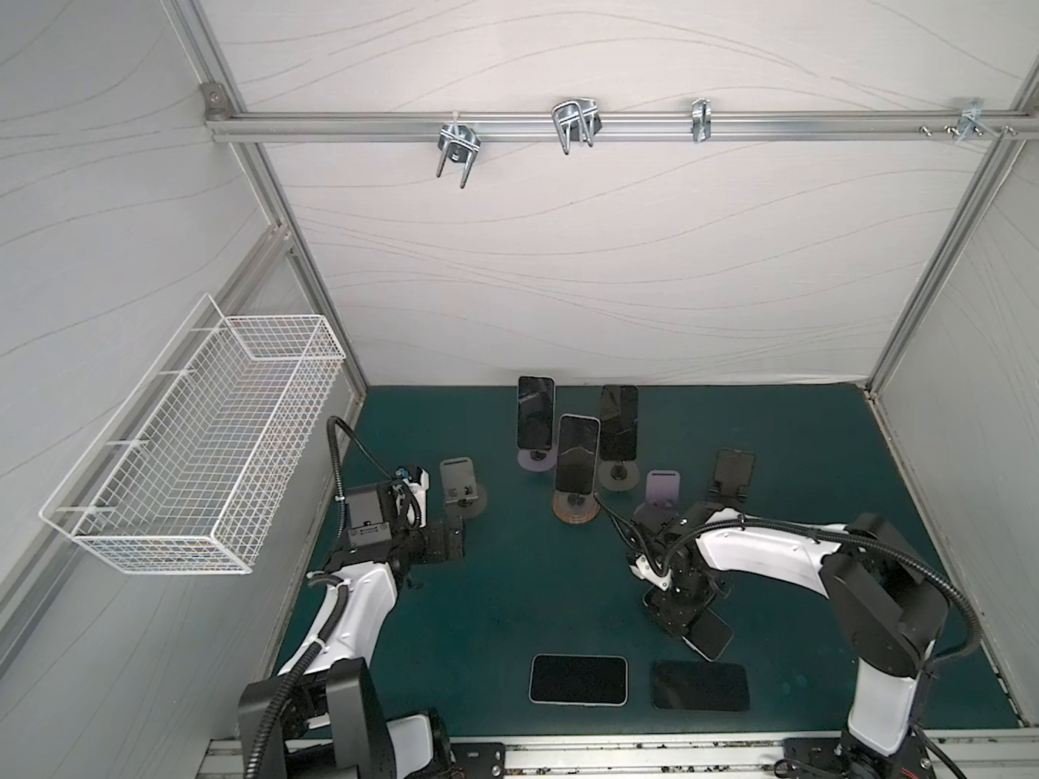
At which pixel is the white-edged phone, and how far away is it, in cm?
(566, 679), 82.5 cm
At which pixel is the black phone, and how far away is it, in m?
(677, 683), 0.823 m
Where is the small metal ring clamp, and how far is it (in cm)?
(701, 124), 80.4 cm
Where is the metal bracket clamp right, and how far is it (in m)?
(970, 119), 0.788 m
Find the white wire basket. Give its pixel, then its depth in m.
(198, 465), 0.703 m
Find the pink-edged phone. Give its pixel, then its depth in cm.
(579, 438), 94.4 cm
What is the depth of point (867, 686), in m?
0.59
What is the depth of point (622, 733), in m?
0.79
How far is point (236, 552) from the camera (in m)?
0.58
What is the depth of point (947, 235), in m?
0.99
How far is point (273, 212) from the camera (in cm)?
92.0
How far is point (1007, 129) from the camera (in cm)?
80.7
